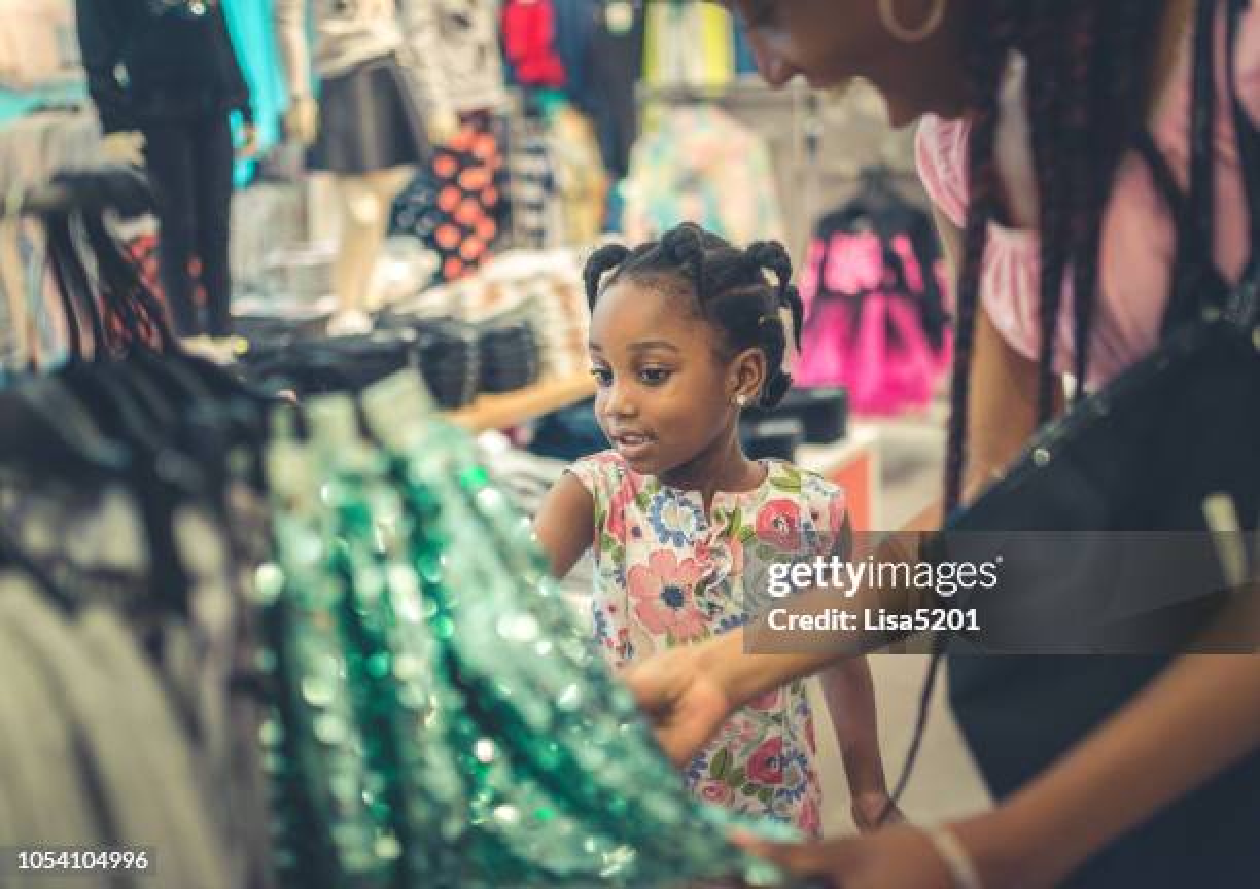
Prompt: Confirm or deny: the floral print dress located at [709, 599] is wider than 30 cm. Answer yes or no.
Response: no

Prompt: Calculate the distance from the young girl located at [705, 505] to the floral print dress located at [709, 599]. Answer in centimetres. Digits only.
Response: 11

Prompt: distance camera the floral print dress located at [709, 599]
Answer in centimetres. Digits only.
Response: 206

Prompt: Can you tell whether the young girl located at [705, 505] is broader than 50 cm? Answer yes or no.
Response: no

Prompt: The young girl located at [705, 505] is how far from the camera, in centimetres? Digits only.
Response: 212

